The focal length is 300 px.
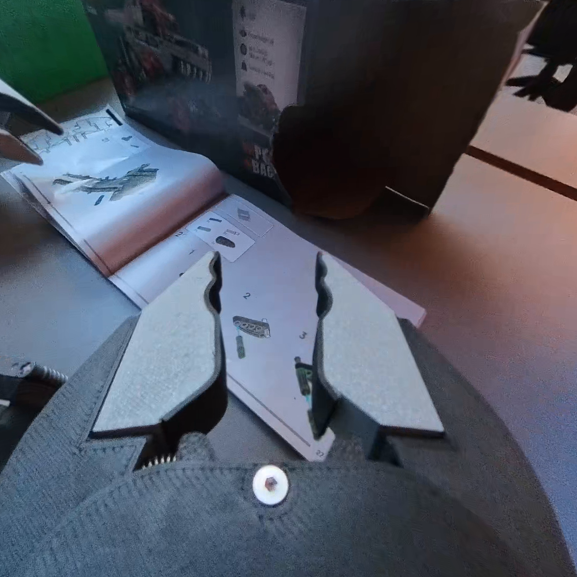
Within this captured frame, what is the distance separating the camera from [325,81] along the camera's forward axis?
189 mm

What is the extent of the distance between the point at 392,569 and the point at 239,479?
2.5 centimetres

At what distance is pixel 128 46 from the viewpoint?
25.5 cm

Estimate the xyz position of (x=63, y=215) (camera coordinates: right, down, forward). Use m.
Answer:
(-0.176, -0.057, 0.217)

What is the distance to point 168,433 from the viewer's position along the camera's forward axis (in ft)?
0.20

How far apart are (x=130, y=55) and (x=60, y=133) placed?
9.7cm

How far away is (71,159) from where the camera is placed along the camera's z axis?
0.936 ft

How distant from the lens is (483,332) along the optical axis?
209 mm

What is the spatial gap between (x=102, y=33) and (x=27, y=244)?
0.21m

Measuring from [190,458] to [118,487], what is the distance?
0.49 inches

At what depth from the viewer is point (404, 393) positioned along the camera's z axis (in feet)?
0.24

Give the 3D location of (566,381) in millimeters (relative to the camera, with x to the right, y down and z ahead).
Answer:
(168, 57, 193)

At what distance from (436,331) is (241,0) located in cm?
23.9

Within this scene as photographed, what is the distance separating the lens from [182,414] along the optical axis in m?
0.06

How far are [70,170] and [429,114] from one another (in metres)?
0.32

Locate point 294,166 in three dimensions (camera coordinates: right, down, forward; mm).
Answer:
(4, -106, 256)

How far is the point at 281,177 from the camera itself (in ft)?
0.81

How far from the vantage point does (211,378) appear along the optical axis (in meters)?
0.07
